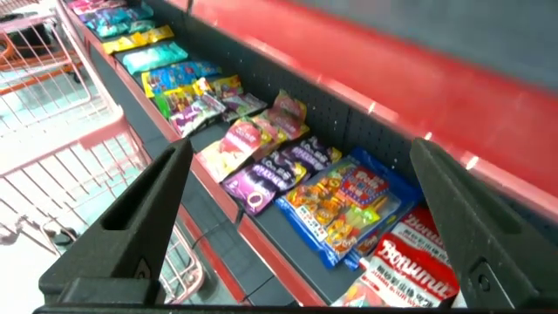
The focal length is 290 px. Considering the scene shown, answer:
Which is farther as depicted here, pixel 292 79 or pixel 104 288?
pixel 292 79

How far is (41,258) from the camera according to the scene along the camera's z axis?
1.041 m

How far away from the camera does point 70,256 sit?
0.227 feet

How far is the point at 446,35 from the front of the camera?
155 mm

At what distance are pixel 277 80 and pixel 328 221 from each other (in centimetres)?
44.2

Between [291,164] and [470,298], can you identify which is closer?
[470,298]

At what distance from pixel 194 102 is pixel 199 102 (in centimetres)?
1.2

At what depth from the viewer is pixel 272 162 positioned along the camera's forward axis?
649mm

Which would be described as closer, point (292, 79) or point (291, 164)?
point (291, 164)

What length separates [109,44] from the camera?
3.733 ft

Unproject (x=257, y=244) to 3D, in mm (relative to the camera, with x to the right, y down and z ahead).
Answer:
(-42, 165, 542)

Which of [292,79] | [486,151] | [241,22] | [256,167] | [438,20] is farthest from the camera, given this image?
[292,79]

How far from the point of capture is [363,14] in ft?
0.590

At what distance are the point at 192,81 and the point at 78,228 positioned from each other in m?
0.749

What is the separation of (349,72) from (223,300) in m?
0.929

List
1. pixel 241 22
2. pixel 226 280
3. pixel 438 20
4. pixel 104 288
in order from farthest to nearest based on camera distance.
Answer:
pixel 226 280 → pixel 241 22 → pixel 438 20 → pixel 104 288

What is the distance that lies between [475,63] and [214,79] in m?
0.906

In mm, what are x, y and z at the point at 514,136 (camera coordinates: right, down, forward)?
(97, -9, 118)

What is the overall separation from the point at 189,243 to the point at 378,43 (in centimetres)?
98.4

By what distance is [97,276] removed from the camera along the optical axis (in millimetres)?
65

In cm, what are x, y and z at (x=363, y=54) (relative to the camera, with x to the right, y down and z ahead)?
(4.6, -5.7, 15.9)

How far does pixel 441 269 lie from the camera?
43.8cm

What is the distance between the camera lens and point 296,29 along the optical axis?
188 mm
